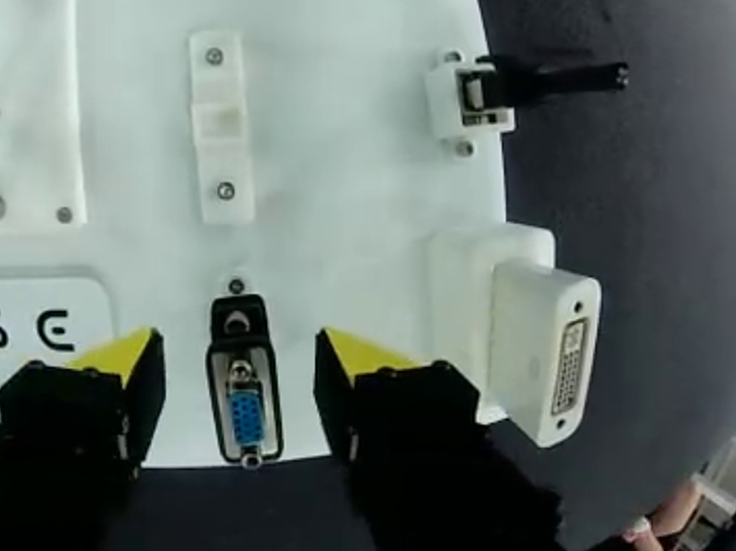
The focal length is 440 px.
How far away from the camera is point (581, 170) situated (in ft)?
0.56

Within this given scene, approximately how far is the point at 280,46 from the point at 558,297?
105 millimetres

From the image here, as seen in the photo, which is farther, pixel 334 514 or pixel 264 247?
pixel 334 514

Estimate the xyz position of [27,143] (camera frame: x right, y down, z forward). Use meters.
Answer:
(-0.099, -0.035, 0.097)

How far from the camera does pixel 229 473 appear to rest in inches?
6.02

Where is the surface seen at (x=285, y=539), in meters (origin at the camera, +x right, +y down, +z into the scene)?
(-0.028, 0.122, 0.171)

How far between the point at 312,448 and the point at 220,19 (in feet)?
0.49

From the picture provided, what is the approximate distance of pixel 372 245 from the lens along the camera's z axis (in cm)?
14.1

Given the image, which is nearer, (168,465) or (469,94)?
(469,94)

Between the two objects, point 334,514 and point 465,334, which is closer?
point 465,334

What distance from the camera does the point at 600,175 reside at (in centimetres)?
17.5

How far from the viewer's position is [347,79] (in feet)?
0.41

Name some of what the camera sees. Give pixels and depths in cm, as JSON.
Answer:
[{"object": "white socket block", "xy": [535, 340], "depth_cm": 10.5}, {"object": "multi-pin plug", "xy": [241, 417], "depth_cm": 9.2}]

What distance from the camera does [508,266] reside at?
0.12 metres

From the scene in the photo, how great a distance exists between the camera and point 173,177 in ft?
0.39

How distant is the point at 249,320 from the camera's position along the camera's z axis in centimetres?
11.0

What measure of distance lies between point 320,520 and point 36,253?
156 millimetres

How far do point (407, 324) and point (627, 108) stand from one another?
0.15 m
